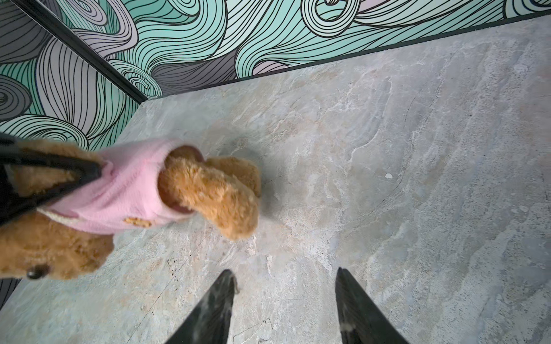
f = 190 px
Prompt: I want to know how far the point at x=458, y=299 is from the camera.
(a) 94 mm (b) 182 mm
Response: (b) 182 mm

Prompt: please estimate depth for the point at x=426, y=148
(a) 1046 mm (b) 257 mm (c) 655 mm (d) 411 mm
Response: (b) 257 mm

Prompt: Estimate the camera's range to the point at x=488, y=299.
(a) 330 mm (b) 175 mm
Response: (b) 175 mm

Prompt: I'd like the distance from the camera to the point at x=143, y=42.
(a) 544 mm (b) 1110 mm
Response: (a) 544 mm

